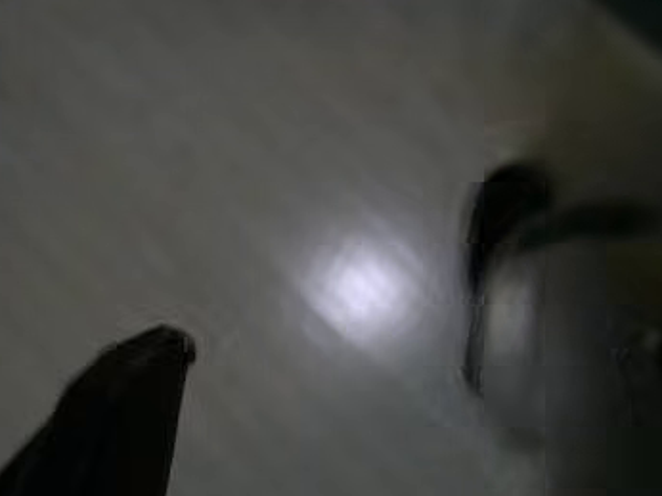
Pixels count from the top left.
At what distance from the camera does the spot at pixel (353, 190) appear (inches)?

about 23.9 inches

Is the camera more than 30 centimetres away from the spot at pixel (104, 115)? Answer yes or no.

yes

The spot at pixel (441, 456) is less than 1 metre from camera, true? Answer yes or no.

yes

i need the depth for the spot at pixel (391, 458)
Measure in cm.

about 63.0 centimetres

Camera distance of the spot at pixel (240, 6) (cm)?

about 59.3 centimetres

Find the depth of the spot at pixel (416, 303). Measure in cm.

about 61.7 centimetres

